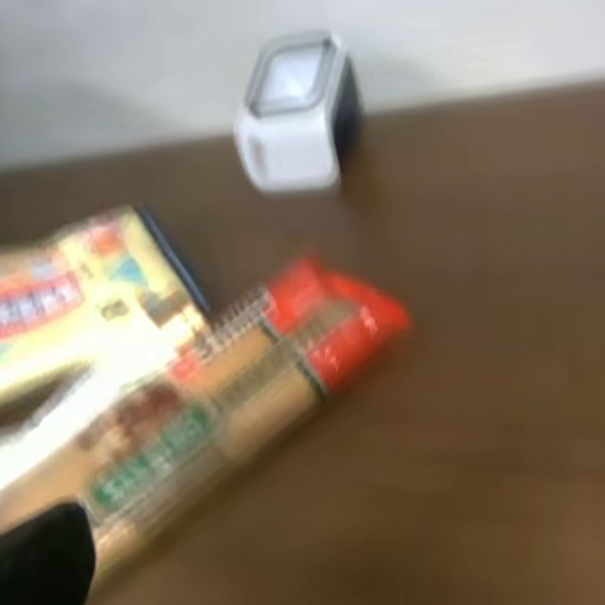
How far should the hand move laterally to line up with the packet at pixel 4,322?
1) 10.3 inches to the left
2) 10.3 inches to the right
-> 1
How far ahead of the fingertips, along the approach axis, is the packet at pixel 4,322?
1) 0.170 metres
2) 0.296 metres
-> 2
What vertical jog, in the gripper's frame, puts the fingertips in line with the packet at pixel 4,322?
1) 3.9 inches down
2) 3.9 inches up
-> 1
